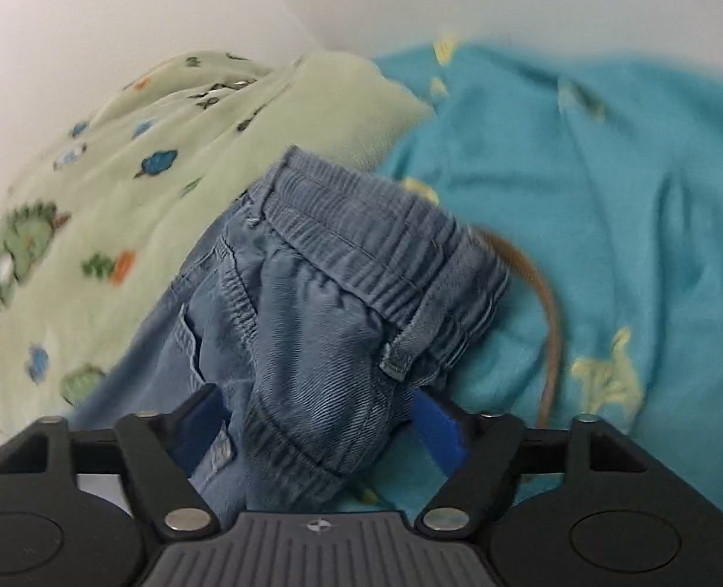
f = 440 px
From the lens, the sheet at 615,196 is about 0.142 meters away.
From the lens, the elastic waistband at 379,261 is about 0.159 meters away.
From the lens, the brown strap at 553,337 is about 0.150 meters away.
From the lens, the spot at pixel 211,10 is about 0.818 meters away.
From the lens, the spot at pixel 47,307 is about 0.412 meters away.
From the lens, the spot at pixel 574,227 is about 0.172 meters away.
